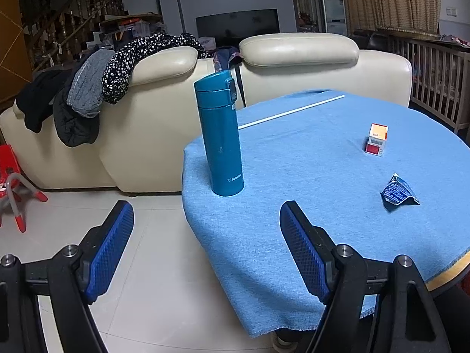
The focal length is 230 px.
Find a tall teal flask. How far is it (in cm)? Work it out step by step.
Pixel: (220, 134)
Edge pixels: (202, 137), (238, 131)
Apparent size = √((238 - 202)² + (137 - 131)²) = 36 px
Real size ≈ 6.2 cm
Depth = focal length × real size / apparent size = 230 × 6.2 / 36 = 39.6 cm
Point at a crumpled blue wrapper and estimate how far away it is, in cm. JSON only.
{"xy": [397, 193], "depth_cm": 30.2}
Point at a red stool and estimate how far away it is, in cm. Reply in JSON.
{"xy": [8, 185], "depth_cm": 116.4}
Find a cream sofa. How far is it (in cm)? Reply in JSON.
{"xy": [149, 128], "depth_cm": 105.8}
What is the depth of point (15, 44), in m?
1.411
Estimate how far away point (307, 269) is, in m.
0.075
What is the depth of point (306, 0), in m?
3.953
